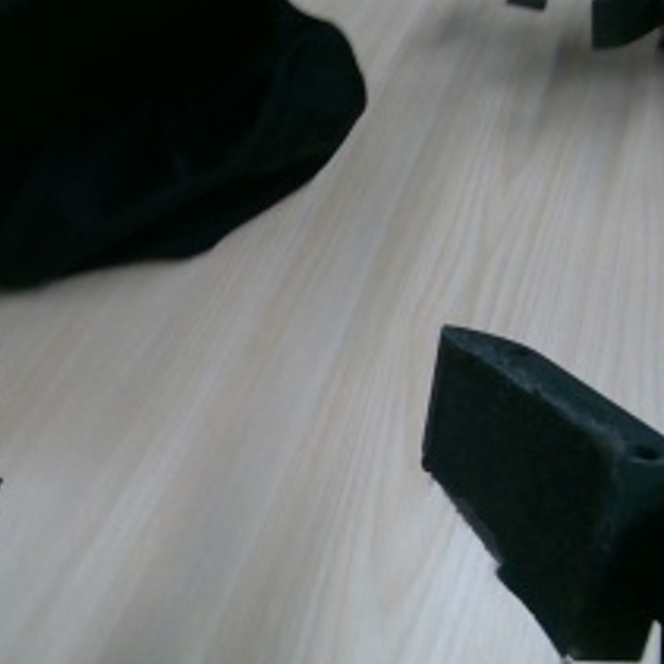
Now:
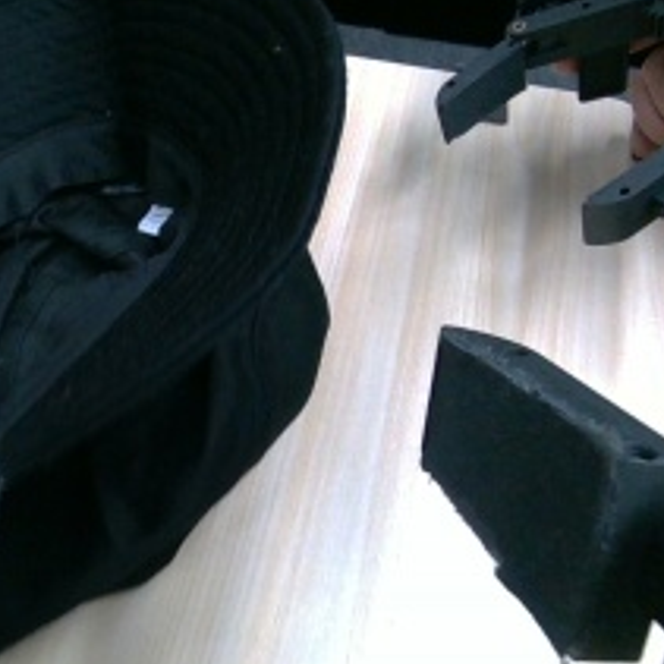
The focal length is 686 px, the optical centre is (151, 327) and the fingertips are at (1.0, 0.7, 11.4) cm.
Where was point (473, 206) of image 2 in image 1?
[505, 63]
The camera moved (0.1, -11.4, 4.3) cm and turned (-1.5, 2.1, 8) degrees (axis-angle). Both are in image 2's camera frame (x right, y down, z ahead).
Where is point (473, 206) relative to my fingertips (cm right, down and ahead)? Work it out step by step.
In image 1: (505, 63)
Lens distortion: small
Without the rotation = (505, 63) rotated by (1.5, -2.1, -8) degrees = (437, 2)
Parallax in y = 2 − 206 = -204 px
Pixels from centre = 2 − 327 = -325 px
Depth = (focal length × move down − pixels from centre × move ahead) ÷ parallax = (686 × (-11.4) − (-325) × 4.3) ÷ (-204) = (-7820.4 − (-1397.5)) ÷ (-204) = -6422.9 ÷ (-204) = 31.5 cm
Right of the camera = (x − centre x) × depth ÷ focal length = (473 − 151) × 31.5 ÷ 686 = 14.8 cm
Down from the camera = (y − centre y) × depth ÷ focal length = (206 − 327) × 31.5 ÷ 686 = -5.6 cm
Offset = (right, down, depth) − fingertips = (14.8, -5.6, 31.5) − (1.0, 0.7, 11.4) = (13.8, -6.3, 20.1) cm
Between the fingers? no
